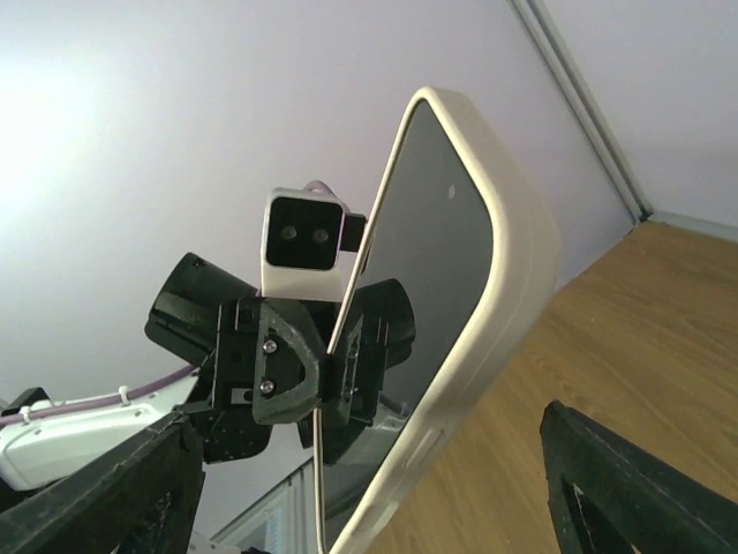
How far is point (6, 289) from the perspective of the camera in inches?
26.11

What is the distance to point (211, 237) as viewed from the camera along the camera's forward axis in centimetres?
68.6

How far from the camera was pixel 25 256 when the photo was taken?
65.3cm

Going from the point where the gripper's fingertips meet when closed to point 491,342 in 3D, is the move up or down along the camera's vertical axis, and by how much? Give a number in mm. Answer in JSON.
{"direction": "up", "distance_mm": 22}

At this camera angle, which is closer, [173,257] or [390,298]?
[390,298]

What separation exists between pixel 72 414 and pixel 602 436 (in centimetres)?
43.7

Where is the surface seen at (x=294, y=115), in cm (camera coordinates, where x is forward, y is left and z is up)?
(64.8, 11.0, 23.4)

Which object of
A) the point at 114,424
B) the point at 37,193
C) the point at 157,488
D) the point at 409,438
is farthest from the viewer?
the point at 37,193

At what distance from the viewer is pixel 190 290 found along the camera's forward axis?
30.7 centimetres

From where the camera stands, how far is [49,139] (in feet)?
1.992

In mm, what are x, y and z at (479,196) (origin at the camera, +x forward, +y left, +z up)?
(79, -19, 14)

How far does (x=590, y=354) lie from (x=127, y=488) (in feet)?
2.086

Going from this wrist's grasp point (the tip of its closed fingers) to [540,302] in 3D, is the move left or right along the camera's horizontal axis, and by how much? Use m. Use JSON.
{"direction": "right", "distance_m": 0.028}

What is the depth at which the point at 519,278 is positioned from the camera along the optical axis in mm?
71

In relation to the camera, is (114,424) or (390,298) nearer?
(390,298)

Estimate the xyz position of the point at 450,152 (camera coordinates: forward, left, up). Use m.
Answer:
(0.094, -0.017, 0.026)

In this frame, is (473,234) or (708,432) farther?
(708,432)

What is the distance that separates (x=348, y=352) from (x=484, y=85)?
2.065 ft

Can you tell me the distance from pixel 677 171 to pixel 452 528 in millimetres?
570

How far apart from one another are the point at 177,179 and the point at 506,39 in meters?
0.525

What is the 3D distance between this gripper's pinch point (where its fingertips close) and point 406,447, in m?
0.009

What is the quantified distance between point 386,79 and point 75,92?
423mm

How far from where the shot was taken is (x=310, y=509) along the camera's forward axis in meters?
0.745

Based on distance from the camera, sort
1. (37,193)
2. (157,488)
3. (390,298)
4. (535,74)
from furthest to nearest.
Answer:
(535,74)
(37,193)
(390,298)
(157,488)

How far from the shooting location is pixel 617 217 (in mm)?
783

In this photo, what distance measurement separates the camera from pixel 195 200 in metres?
0.665

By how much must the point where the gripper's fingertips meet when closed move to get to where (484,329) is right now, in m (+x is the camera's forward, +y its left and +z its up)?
(-0.021, -0.018, 0.025)
